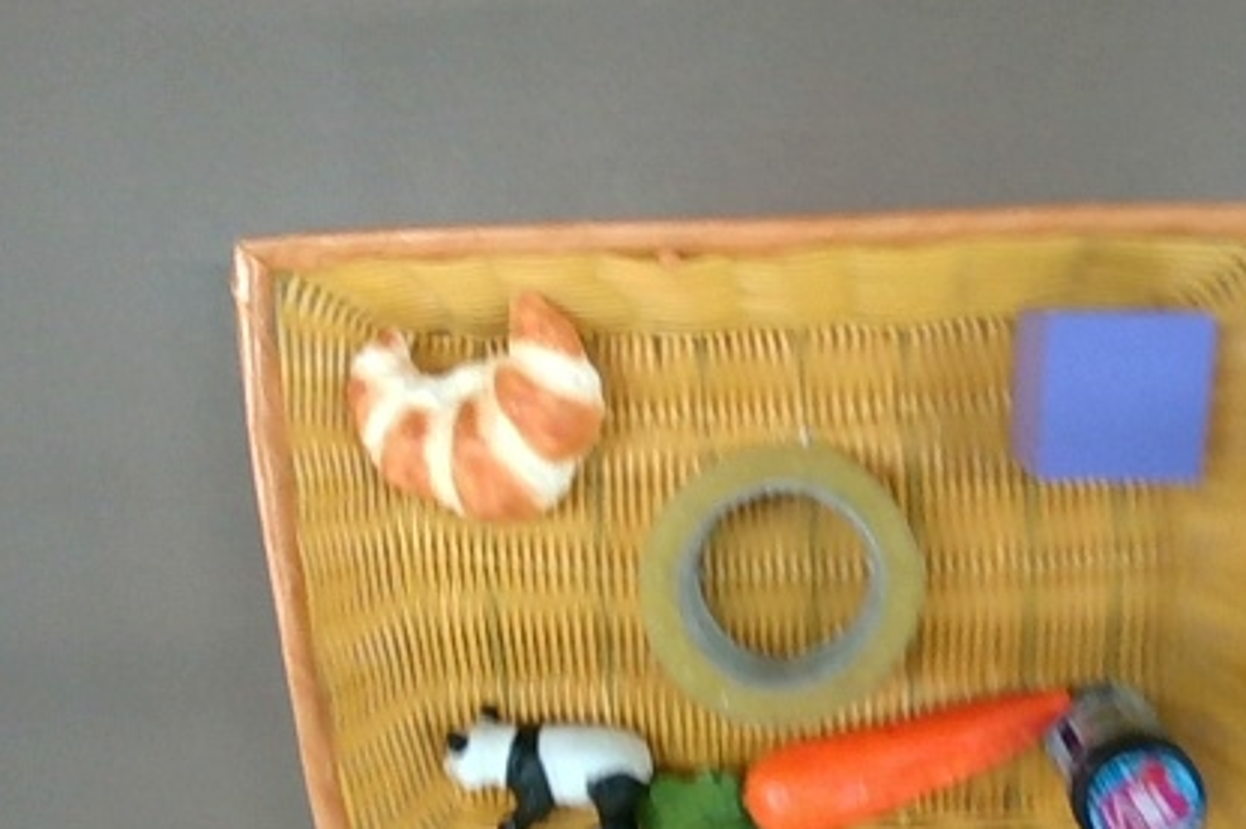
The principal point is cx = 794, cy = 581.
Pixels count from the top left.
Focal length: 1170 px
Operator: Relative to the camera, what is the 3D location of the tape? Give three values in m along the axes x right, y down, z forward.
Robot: -0.019, 0.042, 0.462
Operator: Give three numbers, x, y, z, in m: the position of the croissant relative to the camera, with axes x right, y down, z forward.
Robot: -0.116, -0.056, 0.444
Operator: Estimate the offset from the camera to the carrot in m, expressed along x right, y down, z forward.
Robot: 0.011, 0.084, 0.481
